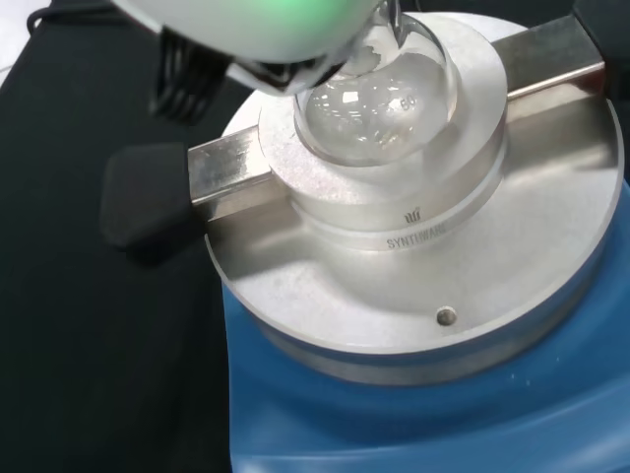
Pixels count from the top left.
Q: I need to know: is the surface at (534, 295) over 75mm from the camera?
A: yes
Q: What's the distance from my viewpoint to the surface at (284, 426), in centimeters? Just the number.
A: 20.5
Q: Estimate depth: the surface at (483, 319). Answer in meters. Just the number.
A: 0.172
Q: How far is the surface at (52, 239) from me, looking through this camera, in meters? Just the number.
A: 0.346
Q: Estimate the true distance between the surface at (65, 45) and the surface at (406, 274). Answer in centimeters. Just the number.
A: 37.3
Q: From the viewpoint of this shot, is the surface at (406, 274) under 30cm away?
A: yes
